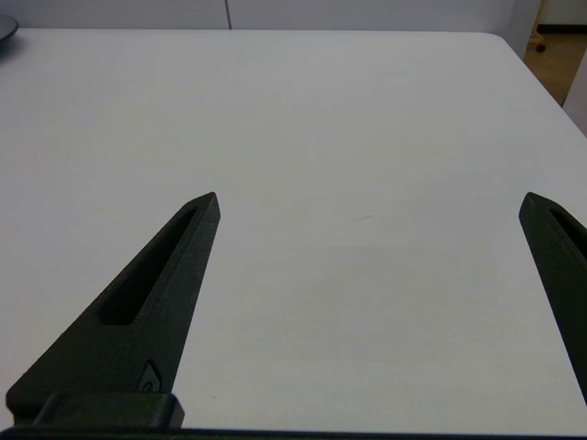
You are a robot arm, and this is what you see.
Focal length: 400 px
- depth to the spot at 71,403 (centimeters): 6.9
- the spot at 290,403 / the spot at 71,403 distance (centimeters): 17.5
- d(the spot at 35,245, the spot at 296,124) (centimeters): 25.3
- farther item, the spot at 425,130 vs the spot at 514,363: spot at 425,130
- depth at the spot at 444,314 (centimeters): 25.2
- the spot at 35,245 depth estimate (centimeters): 32.1
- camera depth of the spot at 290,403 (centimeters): 22.4
